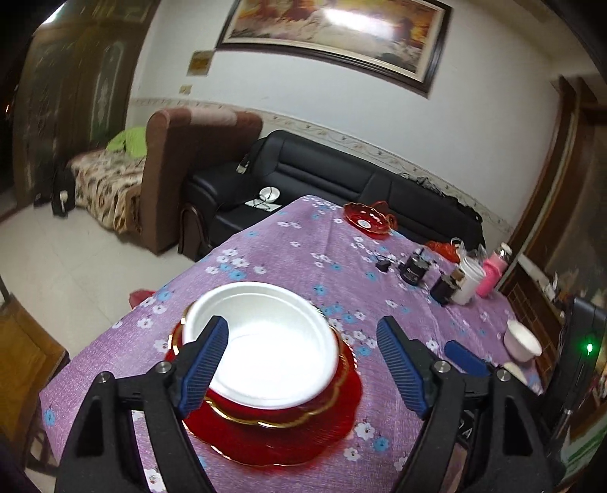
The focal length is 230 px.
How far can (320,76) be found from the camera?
141.8cm

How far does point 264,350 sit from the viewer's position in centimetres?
20.5

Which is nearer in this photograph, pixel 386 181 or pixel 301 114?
pixel 386 181

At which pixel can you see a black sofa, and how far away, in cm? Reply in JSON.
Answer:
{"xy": [323, 171], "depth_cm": 152.1}

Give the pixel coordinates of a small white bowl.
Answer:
[524, 339]

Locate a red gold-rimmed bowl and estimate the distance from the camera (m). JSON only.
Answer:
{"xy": [288, 412], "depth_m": 0.154}

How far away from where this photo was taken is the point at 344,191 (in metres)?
1.515

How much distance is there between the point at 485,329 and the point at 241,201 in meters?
1.378

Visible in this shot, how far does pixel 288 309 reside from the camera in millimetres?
238

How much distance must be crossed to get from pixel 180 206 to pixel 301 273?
4.011ft

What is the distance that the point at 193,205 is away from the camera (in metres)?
1.262

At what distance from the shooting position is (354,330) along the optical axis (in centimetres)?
35.3

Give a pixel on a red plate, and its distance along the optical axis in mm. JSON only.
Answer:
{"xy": [304, 444], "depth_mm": 158}

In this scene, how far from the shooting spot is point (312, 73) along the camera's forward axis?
1422 mm

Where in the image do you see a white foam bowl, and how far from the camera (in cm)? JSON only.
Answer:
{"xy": [266, 341], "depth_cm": 21.6}

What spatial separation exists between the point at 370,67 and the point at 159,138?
1.518 meters

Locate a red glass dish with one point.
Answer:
(366, 220)

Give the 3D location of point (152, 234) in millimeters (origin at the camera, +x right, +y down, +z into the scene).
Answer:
(-954, -134, 1252)

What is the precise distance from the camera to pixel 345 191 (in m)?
1.516

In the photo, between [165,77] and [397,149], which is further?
[165,77]

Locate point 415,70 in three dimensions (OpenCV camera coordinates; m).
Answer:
(0.838, -1.378, 1.173)

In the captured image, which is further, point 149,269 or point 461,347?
point 149,269

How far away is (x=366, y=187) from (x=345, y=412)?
1.479m
